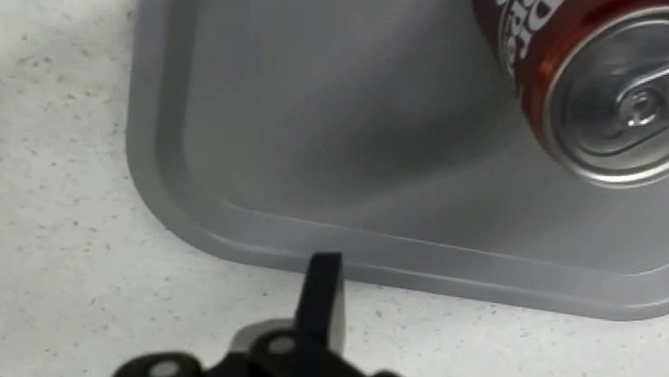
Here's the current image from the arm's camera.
How far does the spot at (477, 206) lie from the point of view of this shot?
approximately 32 cm
which is nearer, the spot at (629, 63) or the spot at (36, 151)
the spot at (629, 63)
From the spot at (310, 34), how far is the spot at (77, 89)?
approximately 10 cm
From where this photo was taken, how far away is the spot at (77, 89)?
approximately 29 cm
